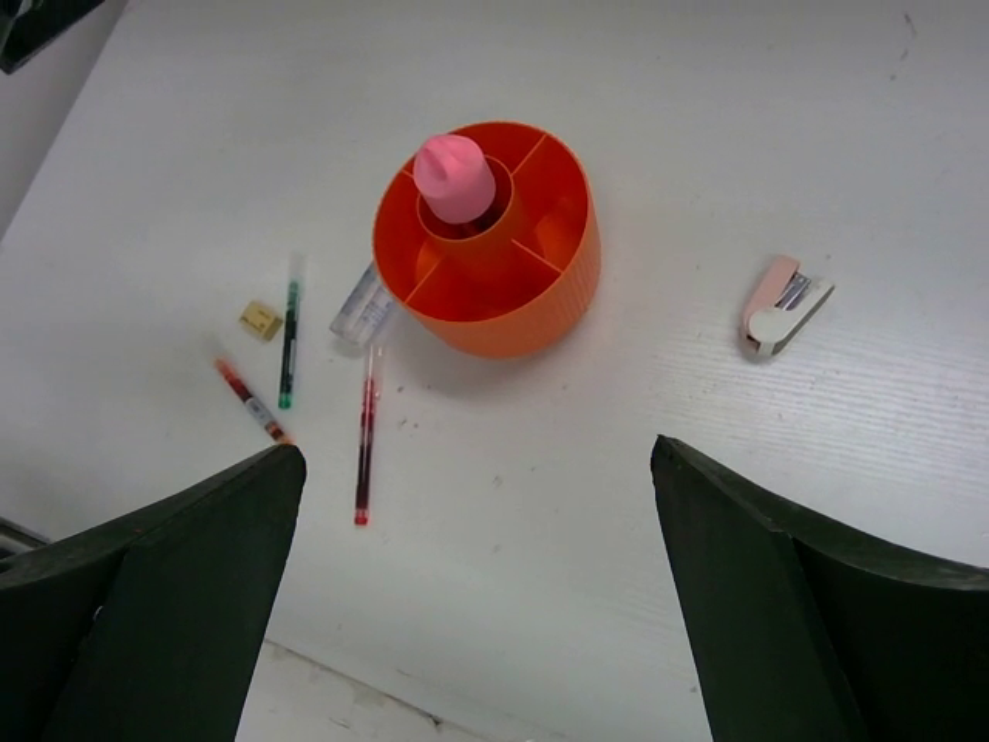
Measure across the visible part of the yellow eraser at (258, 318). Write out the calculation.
Actual span ≈ 3.6 cm
Endpoints: (244, 309), (277, 331)
Span in the image = √((277 - 244)² + (331 - 309)²) = 40 px
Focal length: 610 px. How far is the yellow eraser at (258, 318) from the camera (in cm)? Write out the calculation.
Distance from the camera = focal length · actual span / span in the image = 610 · 3.6 / 40 = 54.9 cm
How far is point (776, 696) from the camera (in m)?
0.084
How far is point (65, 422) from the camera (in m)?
0.561
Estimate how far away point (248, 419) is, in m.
0.507
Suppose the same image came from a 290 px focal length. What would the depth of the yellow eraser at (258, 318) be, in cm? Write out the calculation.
Distance from the camera = focal length · actual span / span in the image = 290 · 3.6 / 40 = 26.1 cm
